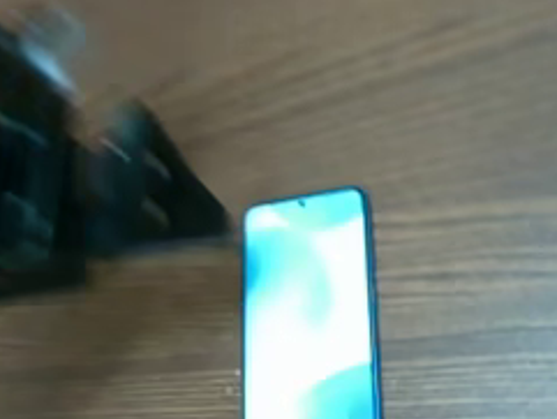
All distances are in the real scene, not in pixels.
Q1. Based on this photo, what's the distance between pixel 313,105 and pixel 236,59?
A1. About 0.069 m

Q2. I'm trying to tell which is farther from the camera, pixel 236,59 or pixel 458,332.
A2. Pixel 236,59

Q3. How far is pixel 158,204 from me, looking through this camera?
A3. About 0.353 m

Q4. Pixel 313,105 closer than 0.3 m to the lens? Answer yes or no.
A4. No

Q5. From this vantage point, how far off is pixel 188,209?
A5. About 0.360 m

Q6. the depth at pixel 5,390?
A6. About 0.471 m

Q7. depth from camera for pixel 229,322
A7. About 0.429 m

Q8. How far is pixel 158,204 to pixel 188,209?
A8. About 0.015 m

